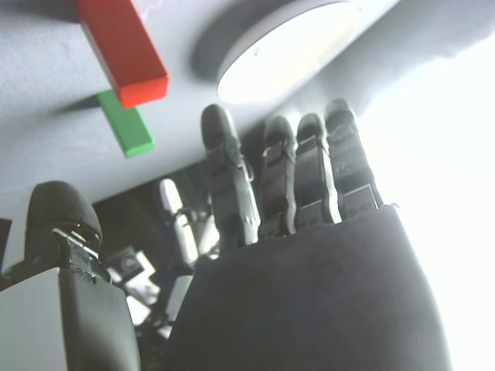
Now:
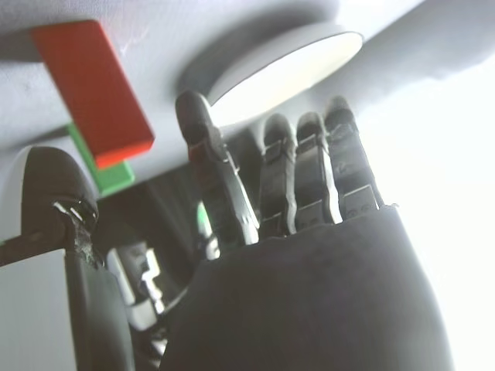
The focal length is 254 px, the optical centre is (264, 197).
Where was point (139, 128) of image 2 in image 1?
[156, 69]
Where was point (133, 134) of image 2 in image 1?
[151, 73]
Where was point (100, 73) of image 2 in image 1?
[125, 24]
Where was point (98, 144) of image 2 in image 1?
[123, 80]
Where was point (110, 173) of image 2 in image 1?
[133, 136]
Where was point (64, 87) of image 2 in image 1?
[97, 34]
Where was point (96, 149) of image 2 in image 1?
[122, 83]
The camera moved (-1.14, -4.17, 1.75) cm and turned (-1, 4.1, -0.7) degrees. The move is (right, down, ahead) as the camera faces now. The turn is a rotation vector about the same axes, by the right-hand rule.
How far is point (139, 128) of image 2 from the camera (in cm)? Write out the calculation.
In image 1: (156, 69)
Lens distortion: small
Corrected for the turn = (156, 69) rotated by (1, -4.1, 0.7) degrees = (134, 57)
Shift in y = 57 - 128 = -71 px
Pixels from centre = 57 - 197 = -140 px
Depth = (focal length * move down - pixels from centre * move ahead) / shift = (254 * (-4.17) - (-140) * 1.75) / (-71) = (-1059.18 - (-245)) / (-71) = -814.18 / (-71) = 11.5 cm
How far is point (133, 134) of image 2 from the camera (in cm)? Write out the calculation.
In image 1: (151, 73)
Lens distortion: small
Corrected for the turn = (151, 73) rotated by (1, -4.1, 0.7) degrees = (129, 61)
Shift in y = 61 - 134 = -73 px
Pixels from centre = 61 - 197 = -136 px
Depth = (focal length * move down - pixels from centre * move ahead) / shift = (254 * (-4.17) - (-136) * 1.75) / (-73) = (-1059.18 - (-238)) / (-73) = -821.18 / (-73) = 11.2 cm
